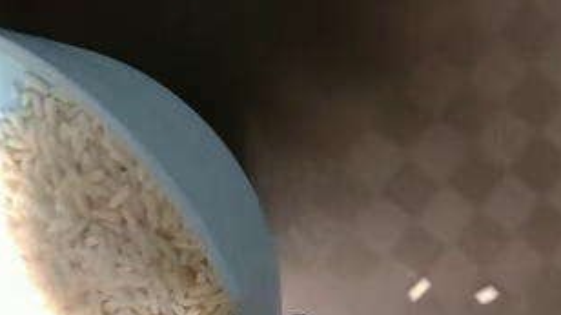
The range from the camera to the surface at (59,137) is 13 centimetres.
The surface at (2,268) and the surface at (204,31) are 7 centimetres apart.
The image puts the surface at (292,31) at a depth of 15 centimetres.
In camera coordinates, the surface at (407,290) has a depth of 16 centimetres.
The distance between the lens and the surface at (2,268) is 13 centimetres.
